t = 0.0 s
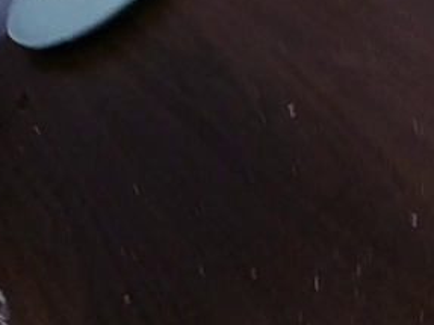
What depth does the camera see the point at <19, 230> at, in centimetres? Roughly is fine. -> about 39cm
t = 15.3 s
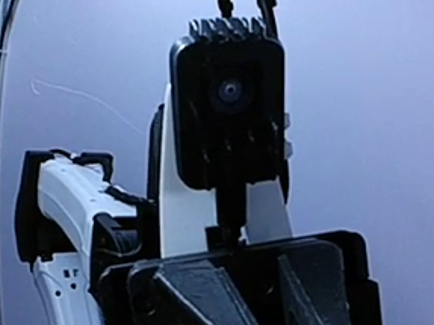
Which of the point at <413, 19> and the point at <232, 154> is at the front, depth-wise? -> the point at <232, 154>
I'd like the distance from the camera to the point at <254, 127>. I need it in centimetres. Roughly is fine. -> about 17cm
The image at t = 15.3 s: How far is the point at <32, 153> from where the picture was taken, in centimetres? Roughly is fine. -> about 49cm
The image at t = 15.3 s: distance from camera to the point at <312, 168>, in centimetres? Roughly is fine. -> about 62cm
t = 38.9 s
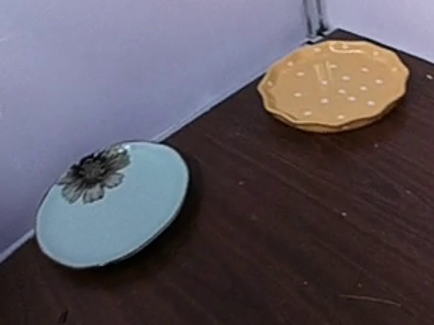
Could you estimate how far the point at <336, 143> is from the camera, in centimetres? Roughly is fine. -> about 60cm
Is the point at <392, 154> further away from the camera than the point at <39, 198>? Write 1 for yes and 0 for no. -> 0
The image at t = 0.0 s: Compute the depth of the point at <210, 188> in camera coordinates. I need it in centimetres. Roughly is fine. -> about 35cm
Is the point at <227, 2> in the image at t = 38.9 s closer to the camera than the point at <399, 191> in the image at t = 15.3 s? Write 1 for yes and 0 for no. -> 0
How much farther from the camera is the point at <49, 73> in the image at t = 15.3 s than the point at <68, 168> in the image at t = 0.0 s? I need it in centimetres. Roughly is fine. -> 24cm
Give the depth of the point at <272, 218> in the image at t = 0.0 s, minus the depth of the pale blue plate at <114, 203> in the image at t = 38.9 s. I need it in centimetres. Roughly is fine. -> -29cm
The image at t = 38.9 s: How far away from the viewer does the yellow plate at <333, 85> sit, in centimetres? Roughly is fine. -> about 67cm
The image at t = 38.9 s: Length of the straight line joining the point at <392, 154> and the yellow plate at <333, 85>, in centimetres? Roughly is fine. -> about 15cm
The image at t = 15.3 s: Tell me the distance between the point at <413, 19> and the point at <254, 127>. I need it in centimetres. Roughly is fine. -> about 51cm
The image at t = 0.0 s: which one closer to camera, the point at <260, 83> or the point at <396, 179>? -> the point at <396, 179>
